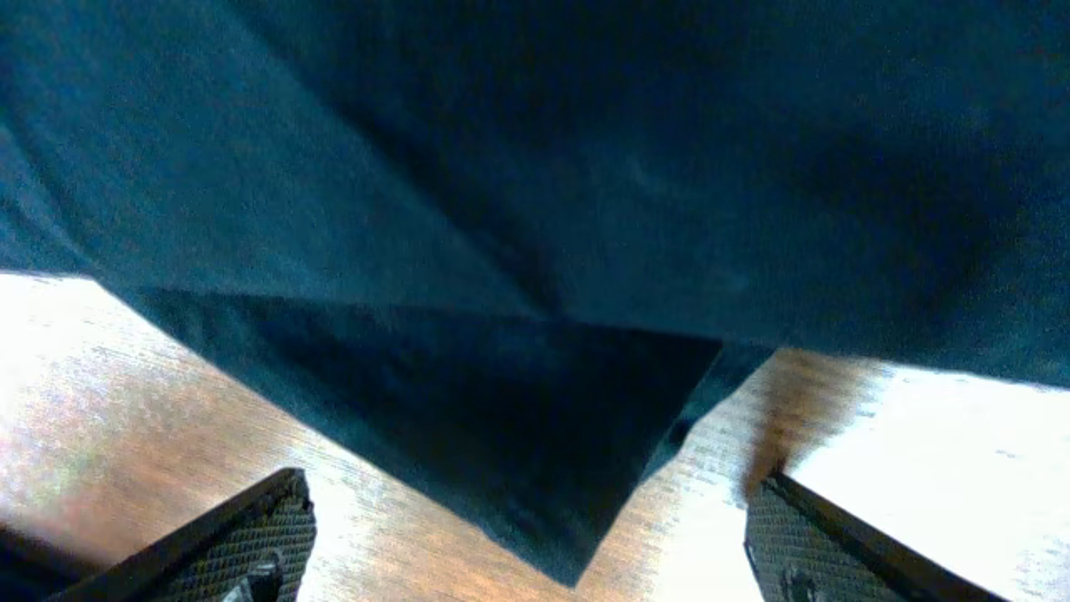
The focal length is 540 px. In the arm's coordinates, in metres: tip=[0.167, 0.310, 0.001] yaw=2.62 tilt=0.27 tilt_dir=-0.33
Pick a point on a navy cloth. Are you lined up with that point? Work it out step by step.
Navy cloth: at (455, 208)
Going straight down, the gripper lands at: (538, 472)
Gap right in the picture: about -0.016 m
Gap up in the picture: about 0.047 m
Picture right, in the arm's axes = (cos(yaw), sin(yaw)) = (cos(2.62), sin(2.62)) = (-0.867, 0.498)
Picture up, in the arm's axes = (-sin(yaw), cos(yaw)) = (-0.498, -0.867)
Move = gap right * picture right + gap up * picture up = -0.016 * (-0.867, 0.498) + 0.047 * (-0.498, -0.867) = (-0.010, -0.049) m
New position = tip + move = (0.167, 0.310) + (-0.010, -0.049) = (0.157, 0.261) m
Distance to move = sqrt((-0.010)^2 + (-0.049)^2) = 0.050 m
Lined up (within 0.02 m)? 0.050 >= 0.02, so no
